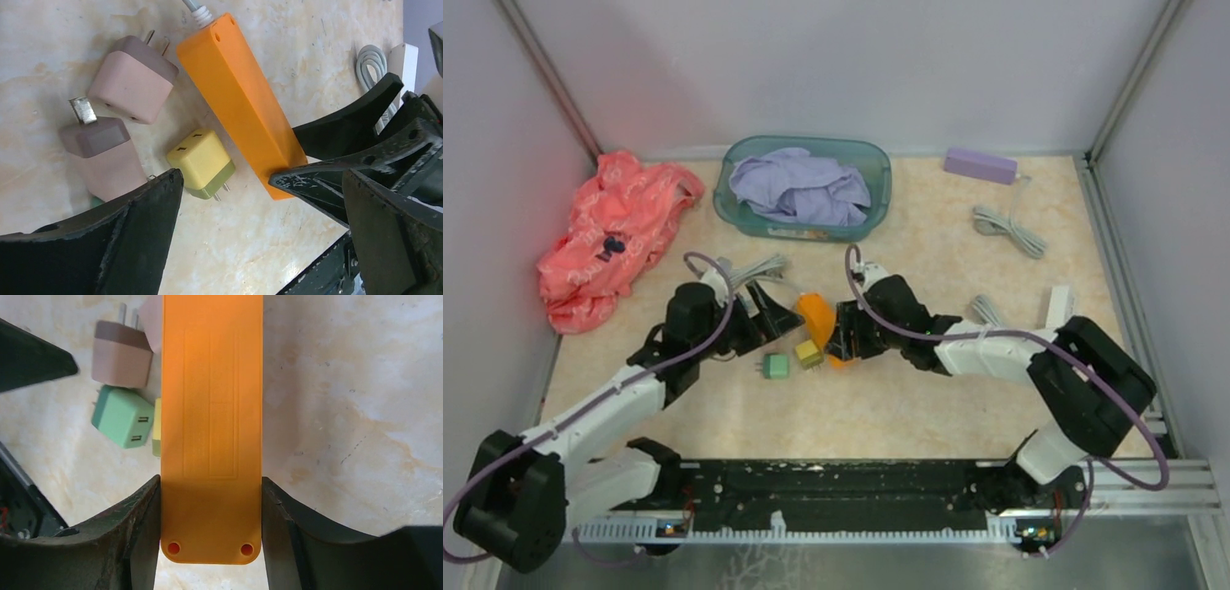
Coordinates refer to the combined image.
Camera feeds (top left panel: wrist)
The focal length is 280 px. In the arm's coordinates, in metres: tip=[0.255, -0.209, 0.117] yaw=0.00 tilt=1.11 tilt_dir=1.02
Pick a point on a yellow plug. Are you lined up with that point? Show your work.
Yellow plug: at (201, 162)
Where the gripper would land if it went straight down: (167, 164)
Offset right in the picture ~ 0.018 m
Offset up in the picture ~ 0.001 m
Picture right, in the arm's axes = (cos(yaw), sin(yaw)) = (cos(0.00), sin(0.00)) = (1.000, 0.000)
Picture up, in the arm's axes = (-sin(yaw), cos(yaw)) = (0.000, 1.000)
Move = offset right * picture right + offset up * picture up = 0.018 * (1.000, 0.000) + 0.001 * (0.000, 1.000) = (0.018, 0.001) m
Goal = tip + move = (0.255, -0.209) + (0.018, 0.001) = (0.273, -0.208) m
Distance to move = sqrt(0.018**2 + 0.001**2) = 0.018 m
Lined up (within 0.02 m)? 0.018 < 0.02, so yes
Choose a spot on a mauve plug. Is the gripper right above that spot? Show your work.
Mauve plug: at (106, 155)
Where the gripper would land if it went straight down: (167, 164)
Offset right in the picture ~ -0.056 m
Offset up in the picture ~ 0.010 m
Picture right, in the arm's axes = (cos(yaw), sin(yaw)) = (cos(0.00), sin(0.00)) = (1.000, 0.000)
Picture up, in the arm's axes = (-sin(yaw), cos(yaw)) = (0.000, 1.000)
Move = offset right * picture right + offset up * picture up = -0.056 * (1.000, 0.000) + 0.010 * (0.000, 1.000) = (-0.056, 0.010) m
Goal = tip + move = (0.255, -0.209) + (-0.056, 0.010) = (0.199, -0.199) m
Distance to move = sqrt((-0.056)**2 + 0.010**2) = 0.057 m
Lined up (within 0.02 m)? 0.057 >= 0.02, so no
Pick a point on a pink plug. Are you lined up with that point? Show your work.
Pink plug: at (132, 88)
Where the gripper would land if it went straight down: (167, 164)
Offset right in the picture ~ -0.037 m
Offset up in the picture ~ 0.051 m
Picture right, in the arm's axes = (cos(yaw), sin(yaw)) = (cos(0.00), sin(0.00)) = (1.000, 0.000)
Picture up, in the arm's axes = (-sin(yaw), cos(yaw)) = (0.000, 1.000)
Move = offset right * picture right + offset up * picture up = -0.037 * (1.000, 0.000) + 0.051 * (0.000, 1.000) = (-0.037, 0.051) m
Goal = tip + move = (0.255, -0.209) + (-0.037, 0.051) = (0.218, -0.158) m
Distance to move = sqrt((-0.037)**2 + 0.051**2) = 0.063 m
Lined up (within 0.02 m)? 0.063 >= 0.02, so no
